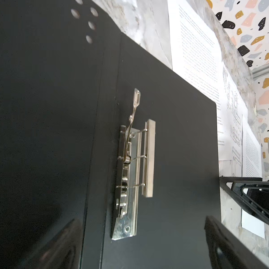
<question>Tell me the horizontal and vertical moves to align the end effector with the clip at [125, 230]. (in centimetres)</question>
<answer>It needs 1.7 centimeters left and 4.2 centimeters down.</answer>
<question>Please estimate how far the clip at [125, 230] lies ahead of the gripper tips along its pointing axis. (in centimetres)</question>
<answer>Roughly 2.8 centimeters ahead of the tips.</answer>
